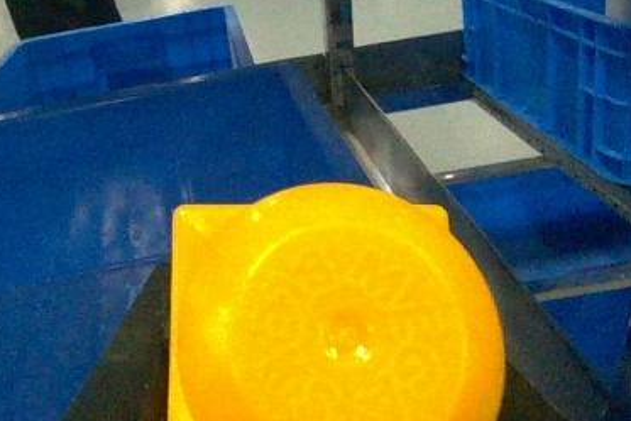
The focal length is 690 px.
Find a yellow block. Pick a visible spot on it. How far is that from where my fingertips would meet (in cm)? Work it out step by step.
Where the fingertips would meet: at (275, 292), depth ≈ 10.0 cm
Yellow block: at (332, 359), depth ≈ 6.0 cm
Ahead = object depth − fingertip depth = 6.0 − 10.0 = -4.0 cm
Right of the fingertips ≈ 0.2 cm
Down from the fingertips ≈ -0.3 cm
Total distance = √(ahead² + right² + down²) = √((-4.0)² + 0.2² + (-0.3)²) = 4.0 cm
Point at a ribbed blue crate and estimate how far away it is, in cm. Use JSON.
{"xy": [559, 54], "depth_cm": 70.9}
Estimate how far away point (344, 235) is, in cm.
6.4
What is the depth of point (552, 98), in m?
0.745
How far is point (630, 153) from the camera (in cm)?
62.4
